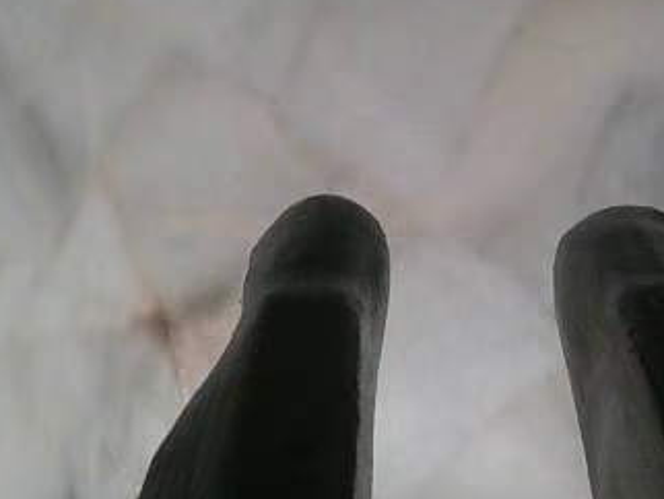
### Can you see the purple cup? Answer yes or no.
No.

